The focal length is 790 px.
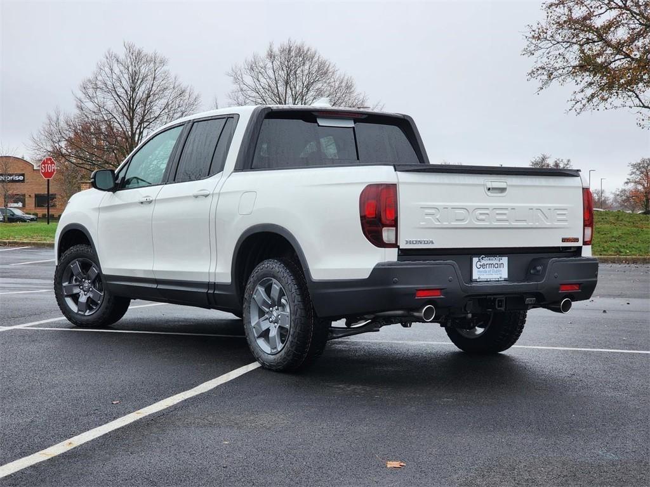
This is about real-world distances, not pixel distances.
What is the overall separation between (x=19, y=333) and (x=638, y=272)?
1494cm

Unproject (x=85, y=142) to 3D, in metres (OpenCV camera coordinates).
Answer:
(-14.30, -6.04, 46.88)

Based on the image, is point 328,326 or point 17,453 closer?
point 17,453

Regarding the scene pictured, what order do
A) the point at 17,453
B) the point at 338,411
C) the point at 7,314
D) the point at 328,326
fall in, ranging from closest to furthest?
the point at 17,453 → the point at 338,411 → the point at 328,326 → the point at 7,314

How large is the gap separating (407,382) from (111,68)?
154ft

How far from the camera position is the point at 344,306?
5.35 m

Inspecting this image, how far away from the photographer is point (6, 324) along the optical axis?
28.1 ft

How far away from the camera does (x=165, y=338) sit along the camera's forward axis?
7.78 meters

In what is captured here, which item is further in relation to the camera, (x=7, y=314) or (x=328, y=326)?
(x=7, y=314)

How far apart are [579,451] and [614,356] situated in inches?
121

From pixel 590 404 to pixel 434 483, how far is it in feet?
6.61

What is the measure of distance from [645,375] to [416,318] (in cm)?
208

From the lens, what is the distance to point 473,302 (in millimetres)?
5523

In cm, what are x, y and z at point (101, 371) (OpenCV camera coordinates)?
(-173, 99, 607)

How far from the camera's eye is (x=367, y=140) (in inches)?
279

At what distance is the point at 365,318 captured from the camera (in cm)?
563

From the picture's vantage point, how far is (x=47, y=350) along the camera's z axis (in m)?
6.94

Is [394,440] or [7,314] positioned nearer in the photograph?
[394,440]

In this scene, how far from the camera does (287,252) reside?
242 inches

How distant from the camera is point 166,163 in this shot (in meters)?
7.42

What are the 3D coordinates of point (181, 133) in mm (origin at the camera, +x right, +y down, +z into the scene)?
(-1344, -1034, 7375)

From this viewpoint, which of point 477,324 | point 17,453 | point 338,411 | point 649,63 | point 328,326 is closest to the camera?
point 17,453

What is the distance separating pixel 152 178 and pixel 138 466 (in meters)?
4.20
